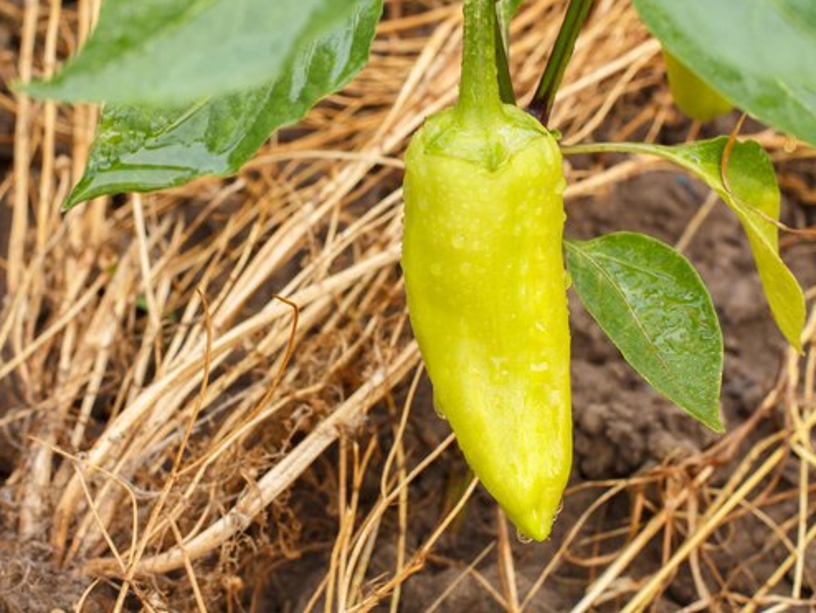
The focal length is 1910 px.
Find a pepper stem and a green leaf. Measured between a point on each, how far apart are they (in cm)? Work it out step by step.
Pepper stem: pixel (479, 43), depth ≈ 42.5 cm
Green leaf: pixel (223, 118), depth ≈ 44.4 cm
Offset in the image plane ≈ 6.0 cm
Depth offset = 44.4 − 42.5 = 1.9 cm
Distance = √(offset in the image plane² + depth offset²) = √(6.0² + 1.9²) = 6.3 cm
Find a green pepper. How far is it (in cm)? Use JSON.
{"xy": [491, 276], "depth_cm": 43.5}
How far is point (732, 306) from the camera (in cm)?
63.6
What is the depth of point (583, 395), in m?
0.602
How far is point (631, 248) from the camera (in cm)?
48.5
